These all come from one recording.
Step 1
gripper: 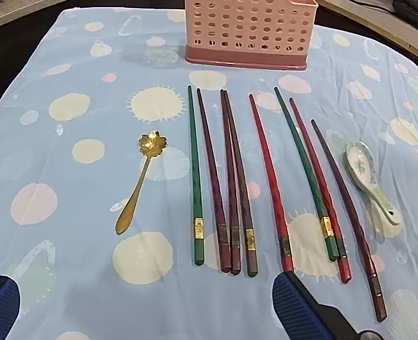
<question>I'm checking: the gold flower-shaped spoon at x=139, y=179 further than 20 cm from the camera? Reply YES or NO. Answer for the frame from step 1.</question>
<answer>YES.</answer>
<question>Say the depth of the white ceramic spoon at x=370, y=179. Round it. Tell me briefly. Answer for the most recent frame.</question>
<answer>Looks like 31 cm.</answer>
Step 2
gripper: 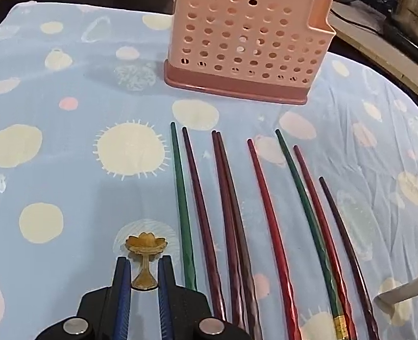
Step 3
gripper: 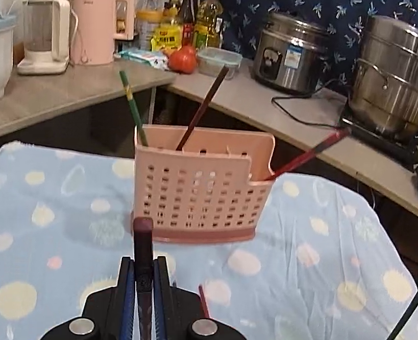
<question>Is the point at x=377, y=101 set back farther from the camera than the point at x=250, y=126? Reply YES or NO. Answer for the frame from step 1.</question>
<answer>YES.</answer>
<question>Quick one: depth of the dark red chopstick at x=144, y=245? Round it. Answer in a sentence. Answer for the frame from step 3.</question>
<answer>It's 11 cm away.</answer>
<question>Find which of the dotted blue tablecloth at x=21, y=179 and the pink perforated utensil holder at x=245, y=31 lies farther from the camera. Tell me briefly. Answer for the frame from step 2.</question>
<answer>Probably the pink perforated utensil holder.</answer>
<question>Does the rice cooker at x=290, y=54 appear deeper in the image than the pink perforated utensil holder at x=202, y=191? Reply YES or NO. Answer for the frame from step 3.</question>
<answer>YES.</answer>
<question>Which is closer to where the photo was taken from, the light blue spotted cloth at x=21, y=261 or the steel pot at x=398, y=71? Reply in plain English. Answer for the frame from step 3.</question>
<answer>The light blue spotted cloth, by the look of it.</answer>
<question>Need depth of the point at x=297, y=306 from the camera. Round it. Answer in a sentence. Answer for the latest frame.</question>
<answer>It's roughly 37 cm from the lens.</answer>
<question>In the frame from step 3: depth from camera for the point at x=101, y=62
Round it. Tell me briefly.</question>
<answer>Close to 88 cm.</answer>
